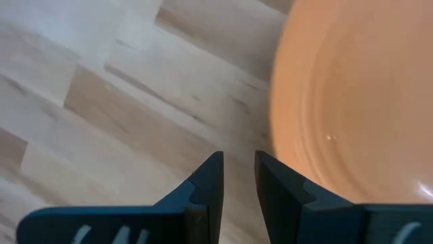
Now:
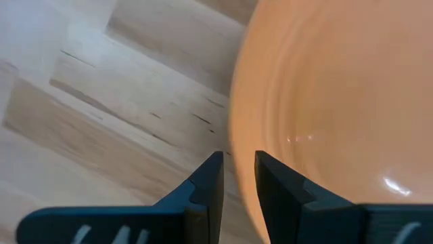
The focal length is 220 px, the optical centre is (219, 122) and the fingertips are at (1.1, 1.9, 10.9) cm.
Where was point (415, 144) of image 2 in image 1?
out of view
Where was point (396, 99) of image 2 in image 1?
out of view
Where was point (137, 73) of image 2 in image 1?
[182, 60]
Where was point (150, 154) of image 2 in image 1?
[190, 135]
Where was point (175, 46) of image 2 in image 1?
[218, 34]
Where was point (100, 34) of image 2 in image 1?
[151, 25]
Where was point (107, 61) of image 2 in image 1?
[157, 49]
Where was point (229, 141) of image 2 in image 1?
[269, 124]
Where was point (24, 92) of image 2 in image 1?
[82, 77]
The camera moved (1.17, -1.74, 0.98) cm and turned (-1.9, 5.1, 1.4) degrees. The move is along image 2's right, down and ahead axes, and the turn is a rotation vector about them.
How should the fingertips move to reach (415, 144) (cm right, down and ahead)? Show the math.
Same point in image 1: out of view, so can't triangulate
Depth ≈ 14.0 cm
Right of the camera = (x − centre x) × depth / focal length = (415 − 219) × 14.0 / 220 = 12.5 cm
Down from the camera = (y − centre y) × depth / focal length = (144 − 122) × 14.0 / 220 = 1.4 cm
Offset = (right, down, depth) − fingertips = (12.5, 1.4, 14.0) − (1.1, 1.9, 10.9) = (11.4, -0.5, 3.1) cm
Would closing now pinch that exact spot? no
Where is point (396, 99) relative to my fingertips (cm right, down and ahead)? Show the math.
Same point in image 1: out of view, so can't triangulate
Depth ≈ 13.7 cm
Right of the camera = (x − centre x) × depth / focal length = (396 − 219) × 13.7 / 220 = 11.0 cm
Down from the camera = (y − centre y) × depth / focal length = (99 − 122) × 13.7 / 220 = -1.4 cm
Offset = (right, down, depth) − fingertips = (11.0, -1.4, 13.7) − (1.1, 1.9, 10.9) = (9.9, -3.3, 2.8) cm
Would closing now pinch that exact spot? no
